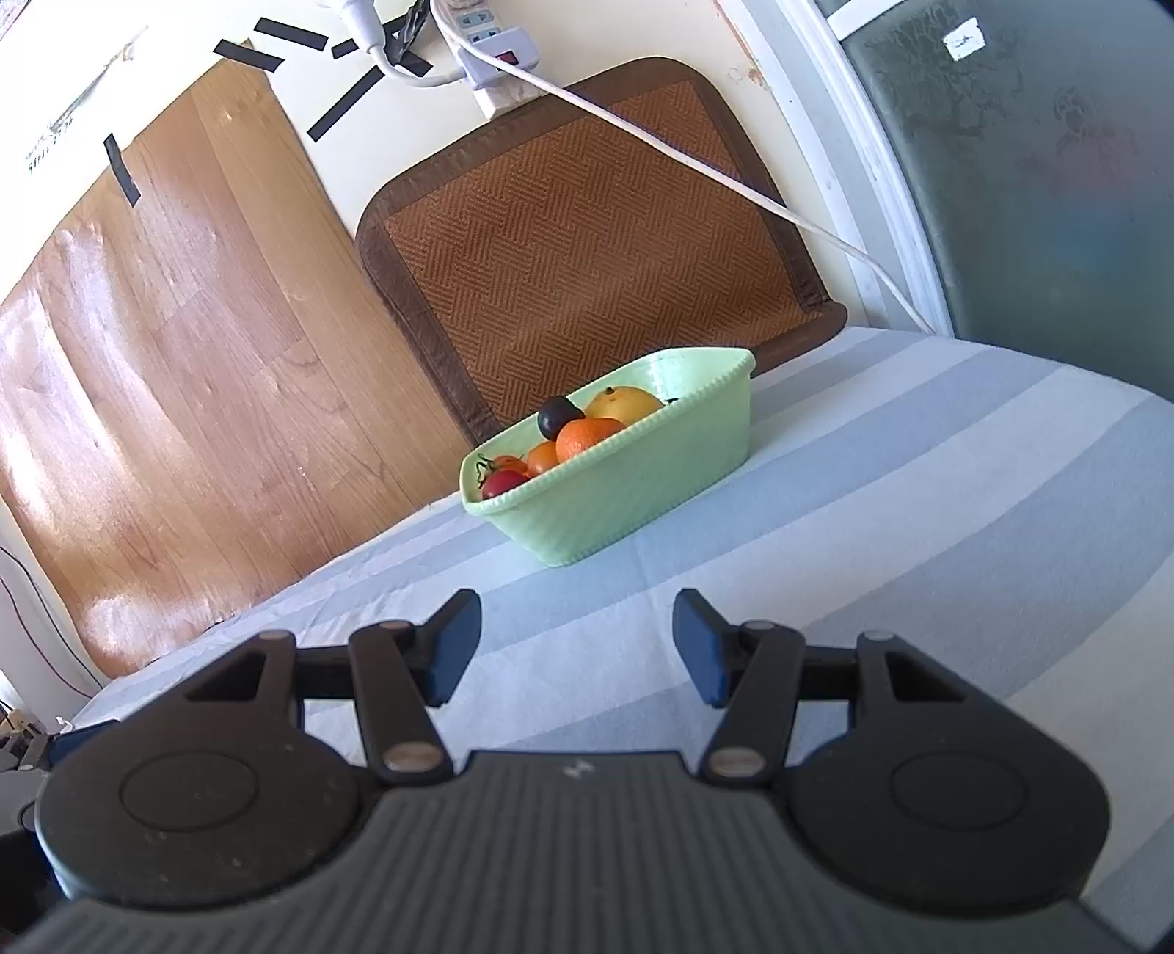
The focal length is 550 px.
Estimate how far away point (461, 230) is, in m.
0.455
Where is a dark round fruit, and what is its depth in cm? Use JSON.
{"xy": [556, 412], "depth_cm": 29.5}
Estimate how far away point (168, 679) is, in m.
0.461
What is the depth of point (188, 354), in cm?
49.6
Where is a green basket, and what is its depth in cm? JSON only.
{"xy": [577, 508], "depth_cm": 26.6}
